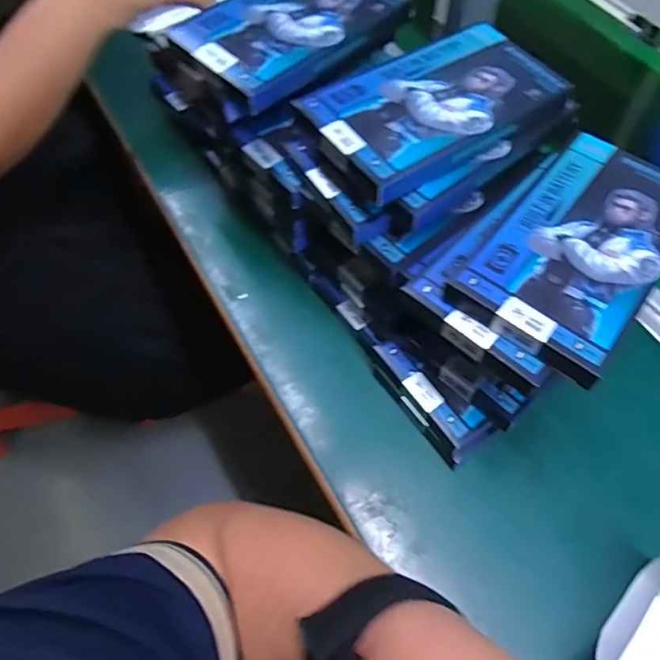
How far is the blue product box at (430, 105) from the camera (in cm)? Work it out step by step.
Opposite edges: (325, 158), (523, 49)
True size ≈ 15.0 cm
Size in the image = √((523 - 325)² + (158 - 49)²) = 226 px
Focal length ≈ 520 px
Distance from the camera = focal length · true size / size in the image = 520 · 15.0 / 226 = 34.5 cm
